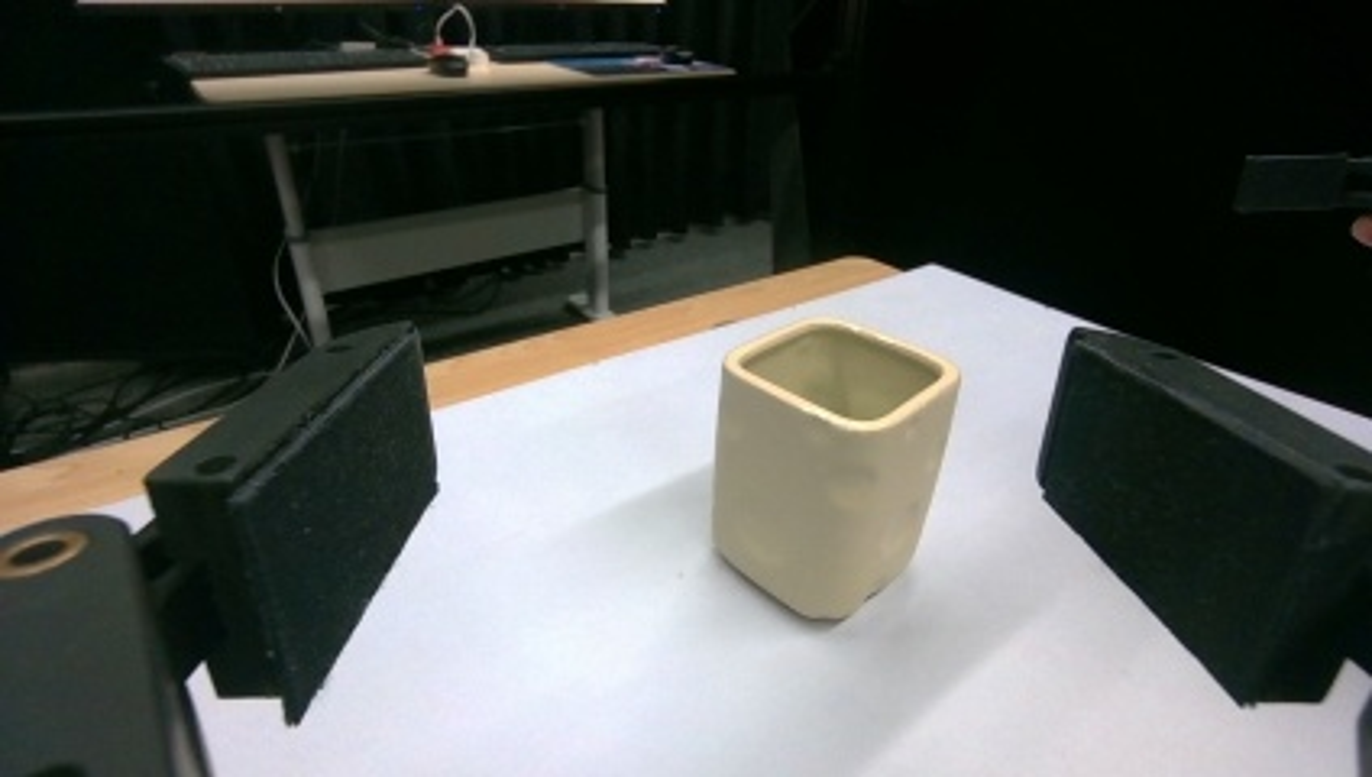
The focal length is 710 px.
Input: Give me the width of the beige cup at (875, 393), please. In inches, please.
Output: Somewhere near 3.7 inches.
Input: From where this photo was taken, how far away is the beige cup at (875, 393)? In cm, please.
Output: Somewhere near 33.3 centimeters.
